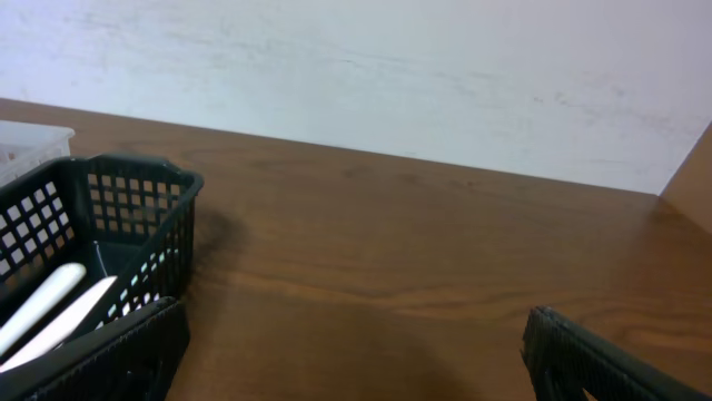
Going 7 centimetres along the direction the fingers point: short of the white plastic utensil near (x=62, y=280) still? yes
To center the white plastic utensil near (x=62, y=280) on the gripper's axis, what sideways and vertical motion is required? Move the gripper 23.8 centimetres to the left and 11.1 centimetres down.
